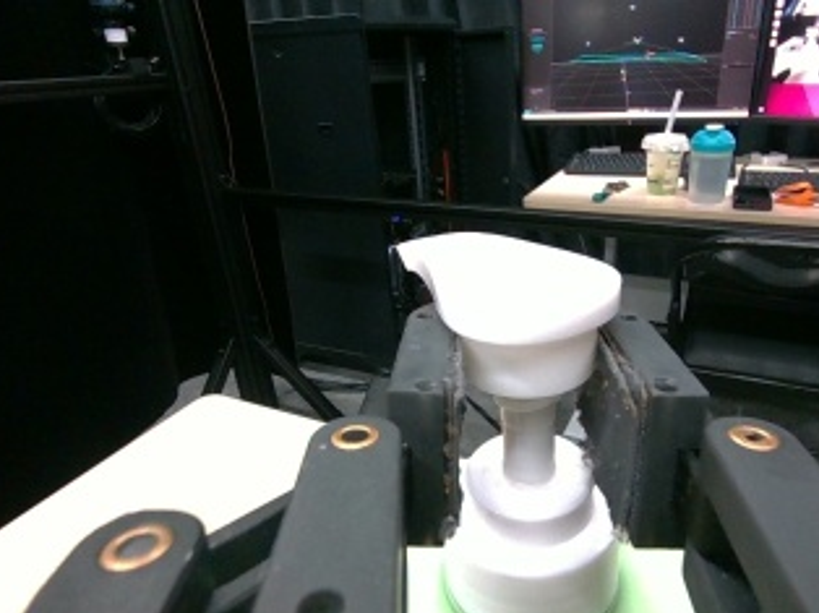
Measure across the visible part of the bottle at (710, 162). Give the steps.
Real span ≈ 15.8 cm
Opposite edges: (707, 201), (715, 123)
Span in pixels = sqrt((715 - 707)^2 + (201 - 123)^2) = 78 px
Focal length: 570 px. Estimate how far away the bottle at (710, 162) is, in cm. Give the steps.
Depth = focal length * real span / span in pixels = 570 * 15.8 / 78 = 115.5 cm
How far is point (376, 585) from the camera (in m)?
0.048
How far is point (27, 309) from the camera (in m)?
1.271
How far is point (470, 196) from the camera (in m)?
2.166
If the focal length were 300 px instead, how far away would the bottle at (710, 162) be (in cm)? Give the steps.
Depth = focal length * real span / span in pixels = 300 * 15.8 / 78 = 60.8 cm
